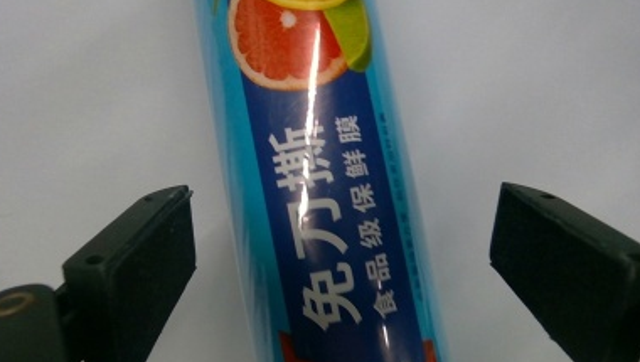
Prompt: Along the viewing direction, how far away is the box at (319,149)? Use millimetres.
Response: Approx. 95 millimetres

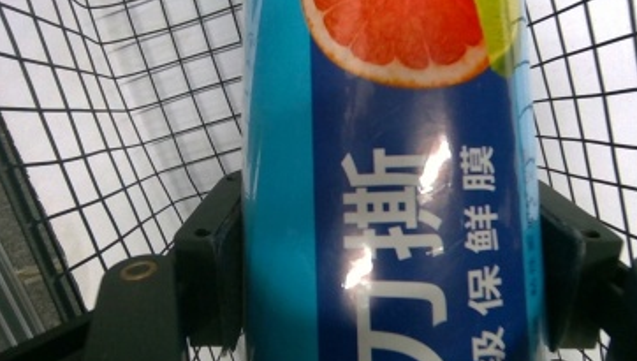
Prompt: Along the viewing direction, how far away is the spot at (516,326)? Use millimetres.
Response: Approx. 60 millimetres

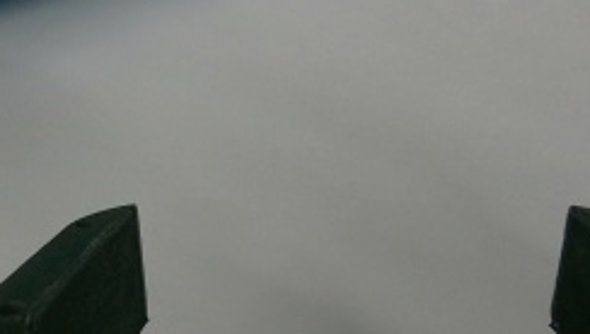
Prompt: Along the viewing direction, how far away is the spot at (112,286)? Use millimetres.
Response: Approx. 83 millimetres

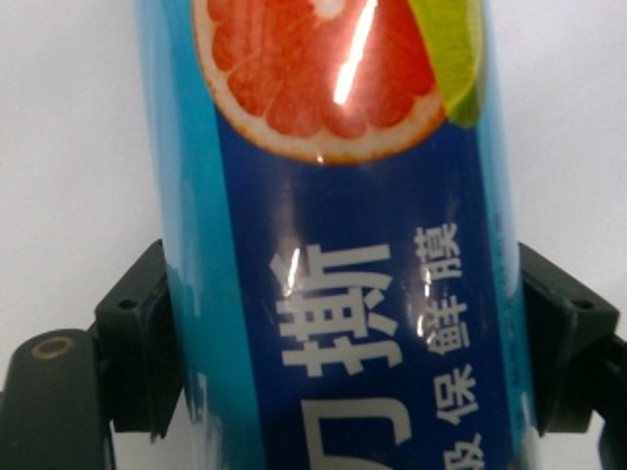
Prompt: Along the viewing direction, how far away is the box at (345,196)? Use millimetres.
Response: Approx. 47 millimetres

